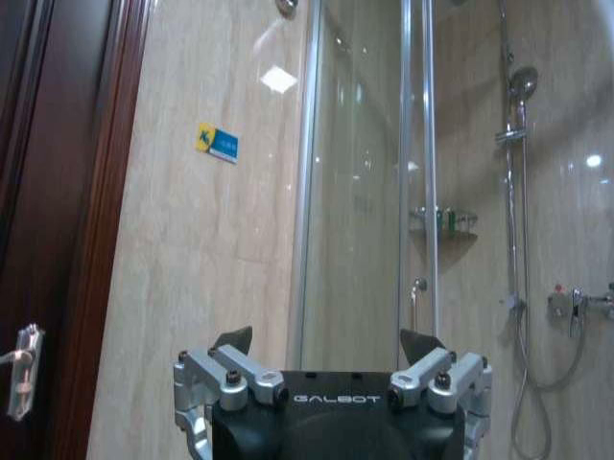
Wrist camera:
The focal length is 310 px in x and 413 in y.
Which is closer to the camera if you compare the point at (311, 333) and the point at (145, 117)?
The point at (145, 117)

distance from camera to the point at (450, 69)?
1.604 m

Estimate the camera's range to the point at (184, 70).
0.838 m

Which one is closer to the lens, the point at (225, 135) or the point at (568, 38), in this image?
The point at (225, 135)

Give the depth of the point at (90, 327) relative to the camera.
0.646 m

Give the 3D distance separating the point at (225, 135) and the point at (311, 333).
0.498 m

